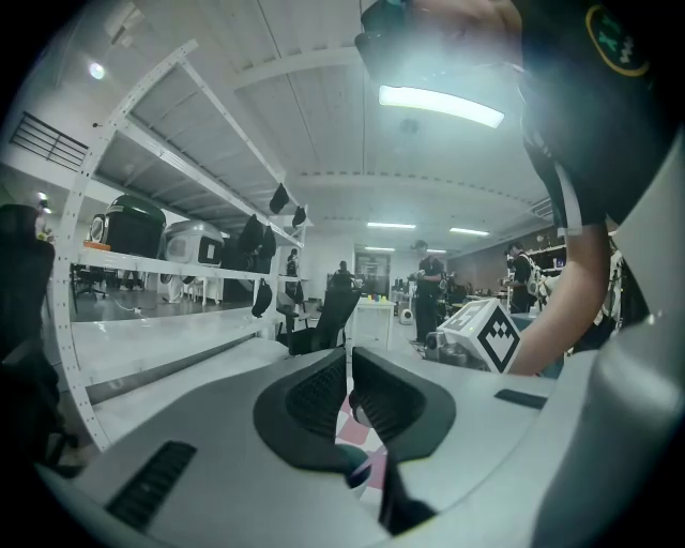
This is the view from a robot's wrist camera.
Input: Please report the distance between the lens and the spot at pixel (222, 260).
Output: 99 centimeters
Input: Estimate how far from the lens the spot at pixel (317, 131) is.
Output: 182 centimeters
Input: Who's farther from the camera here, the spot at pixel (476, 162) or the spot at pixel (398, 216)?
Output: the spot at pixel (398, 216)
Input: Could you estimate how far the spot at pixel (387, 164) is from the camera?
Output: 240 centimeters
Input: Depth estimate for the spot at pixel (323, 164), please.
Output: 253 centimeters
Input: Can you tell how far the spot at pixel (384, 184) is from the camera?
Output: 285 centimeters
